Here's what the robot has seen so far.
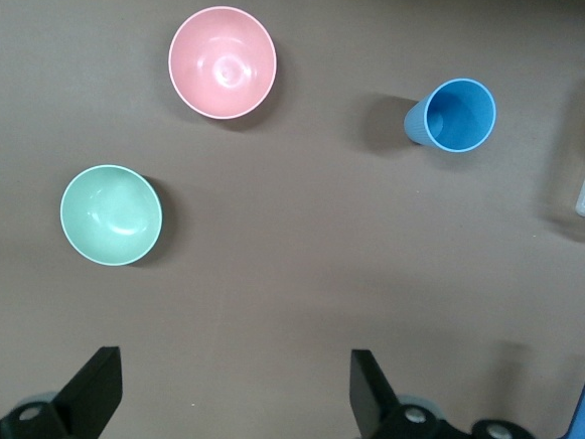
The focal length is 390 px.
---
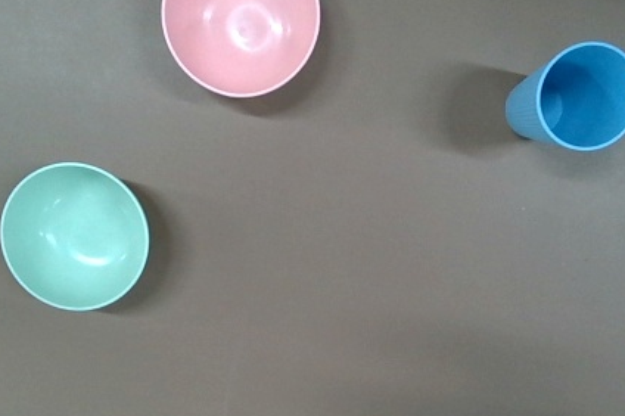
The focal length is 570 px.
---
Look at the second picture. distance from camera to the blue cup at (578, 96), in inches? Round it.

20

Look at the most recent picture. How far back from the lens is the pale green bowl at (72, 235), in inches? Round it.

22

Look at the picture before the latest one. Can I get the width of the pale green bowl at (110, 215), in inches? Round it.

5

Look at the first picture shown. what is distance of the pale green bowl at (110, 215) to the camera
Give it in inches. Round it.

22

